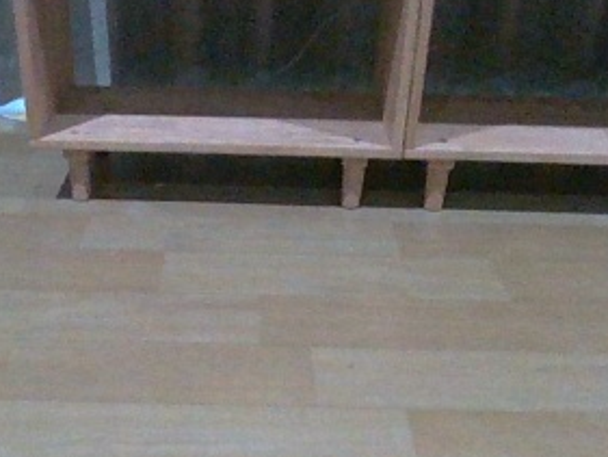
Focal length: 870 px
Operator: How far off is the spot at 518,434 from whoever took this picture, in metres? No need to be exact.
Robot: Its depth is about 0.93m.
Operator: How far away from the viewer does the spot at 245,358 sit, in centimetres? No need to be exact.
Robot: About 103cm from the camera.
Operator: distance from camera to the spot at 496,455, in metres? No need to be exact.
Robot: Close to 0.90m.
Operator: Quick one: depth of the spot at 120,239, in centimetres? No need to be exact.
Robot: About 131cm from the camera.
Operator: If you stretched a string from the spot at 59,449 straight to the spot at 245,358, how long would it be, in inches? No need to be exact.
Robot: I'd say 10in.
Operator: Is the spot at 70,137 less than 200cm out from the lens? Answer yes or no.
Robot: yes
